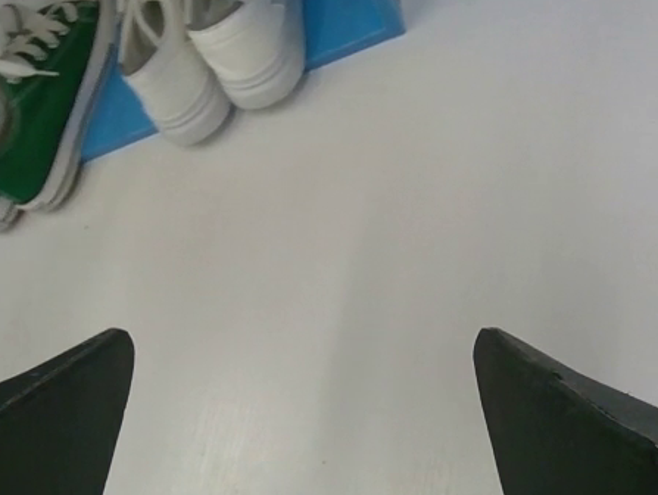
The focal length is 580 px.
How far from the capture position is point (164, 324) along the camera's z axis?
455mm

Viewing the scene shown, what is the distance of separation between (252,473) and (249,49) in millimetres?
298

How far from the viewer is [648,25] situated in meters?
0.374

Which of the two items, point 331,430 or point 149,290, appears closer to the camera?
point 331,430

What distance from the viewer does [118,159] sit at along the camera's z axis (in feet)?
1.774

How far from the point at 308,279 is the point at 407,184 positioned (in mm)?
96

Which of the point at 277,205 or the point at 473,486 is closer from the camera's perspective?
the point at 473,486

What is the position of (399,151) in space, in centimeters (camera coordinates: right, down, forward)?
(5.1, -6.9, 41.9)

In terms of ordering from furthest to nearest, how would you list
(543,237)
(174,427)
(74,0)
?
(74,0) → (174,427) → (543,237)

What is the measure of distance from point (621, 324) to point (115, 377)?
0.938ft

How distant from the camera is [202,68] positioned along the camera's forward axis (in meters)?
0.451

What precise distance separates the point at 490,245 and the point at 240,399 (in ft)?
0.661

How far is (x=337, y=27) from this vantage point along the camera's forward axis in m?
0.466

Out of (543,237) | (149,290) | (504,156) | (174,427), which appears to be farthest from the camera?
(149,290)

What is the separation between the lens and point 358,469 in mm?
355

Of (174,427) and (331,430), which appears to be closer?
(331,430)

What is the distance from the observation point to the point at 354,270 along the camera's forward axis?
40.2cm

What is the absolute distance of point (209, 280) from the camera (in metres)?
0.450

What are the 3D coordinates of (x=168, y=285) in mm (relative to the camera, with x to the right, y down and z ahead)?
(-131, 31, 466)

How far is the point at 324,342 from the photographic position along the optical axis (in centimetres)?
39.3

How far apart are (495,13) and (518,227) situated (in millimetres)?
167

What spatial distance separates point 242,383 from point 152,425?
3.26 inches

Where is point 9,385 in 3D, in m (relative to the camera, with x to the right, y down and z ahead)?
(-0.057, 0.025, 0.100)
